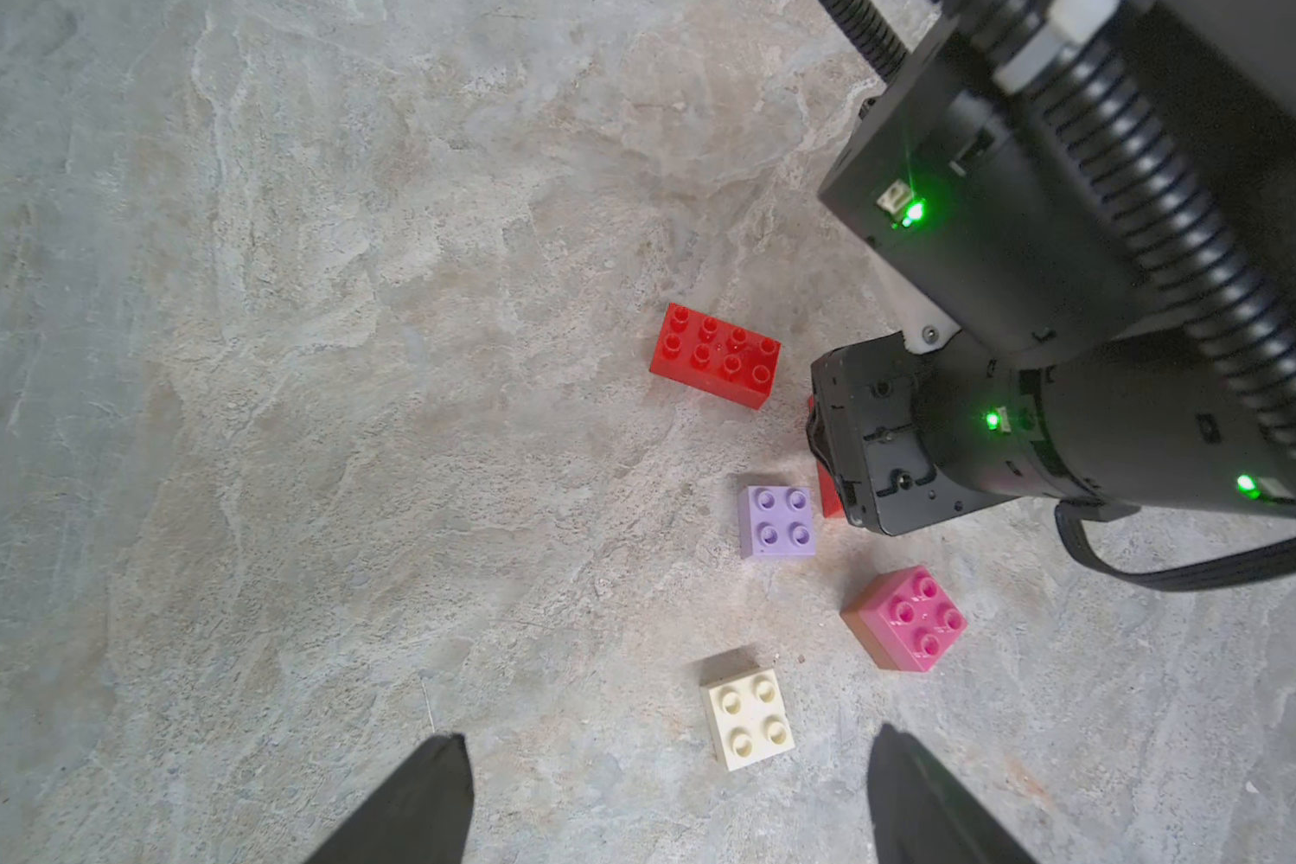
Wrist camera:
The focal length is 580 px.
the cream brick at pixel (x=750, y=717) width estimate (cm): 3.4
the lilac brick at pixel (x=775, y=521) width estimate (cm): 3.5
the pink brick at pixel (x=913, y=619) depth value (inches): 9.8
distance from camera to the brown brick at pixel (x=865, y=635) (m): 0.271
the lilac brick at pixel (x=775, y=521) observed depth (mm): 271
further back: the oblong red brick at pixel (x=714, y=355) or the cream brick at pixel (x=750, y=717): oblong red brick
